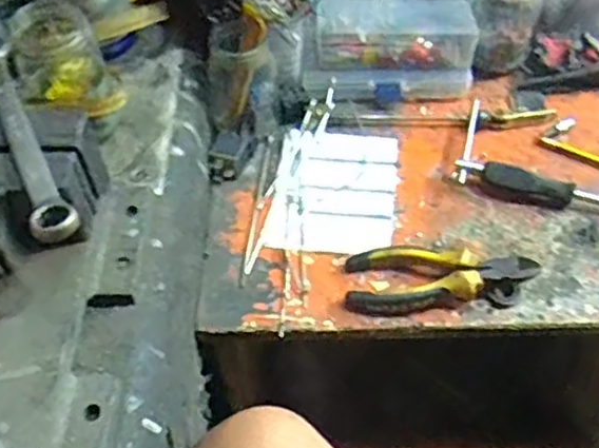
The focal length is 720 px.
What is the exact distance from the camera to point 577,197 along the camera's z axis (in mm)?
648

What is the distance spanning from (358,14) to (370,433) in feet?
1.785

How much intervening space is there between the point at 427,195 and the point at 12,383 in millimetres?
383

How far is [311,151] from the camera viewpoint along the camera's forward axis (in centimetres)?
69.7

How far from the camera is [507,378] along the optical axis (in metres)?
0.836

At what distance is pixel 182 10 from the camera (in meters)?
0.694

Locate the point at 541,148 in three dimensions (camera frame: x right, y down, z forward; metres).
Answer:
(0.238, -0.075, 0.696)

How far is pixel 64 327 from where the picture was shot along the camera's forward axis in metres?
0.466

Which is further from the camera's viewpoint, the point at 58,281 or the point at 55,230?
the point at 58,281

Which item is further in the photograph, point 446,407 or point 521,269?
point 446,407

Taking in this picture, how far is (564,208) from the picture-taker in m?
0.648

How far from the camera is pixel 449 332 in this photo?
592 millimetres

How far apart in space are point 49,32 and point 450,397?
24.84 inches

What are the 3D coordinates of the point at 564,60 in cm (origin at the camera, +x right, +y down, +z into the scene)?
(27.8, -17.1, 73.9)

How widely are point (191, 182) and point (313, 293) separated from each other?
0.140 m

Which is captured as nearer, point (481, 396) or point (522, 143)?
point (522, 143)

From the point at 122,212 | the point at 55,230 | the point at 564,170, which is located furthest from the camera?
the point at 564,170

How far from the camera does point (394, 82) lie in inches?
28.91

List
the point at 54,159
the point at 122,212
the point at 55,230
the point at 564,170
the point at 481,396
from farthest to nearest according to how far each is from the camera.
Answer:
1. the point at 481,396
2. the point at 564,170
3. the point at 122,212
4. the point at 54,159
5. the point at 55,230

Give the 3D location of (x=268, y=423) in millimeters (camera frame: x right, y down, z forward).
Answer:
(-21, 135, 493)

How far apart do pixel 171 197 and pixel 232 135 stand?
136 millimetres

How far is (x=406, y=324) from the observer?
0.588m

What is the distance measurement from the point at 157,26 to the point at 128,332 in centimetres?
32.5
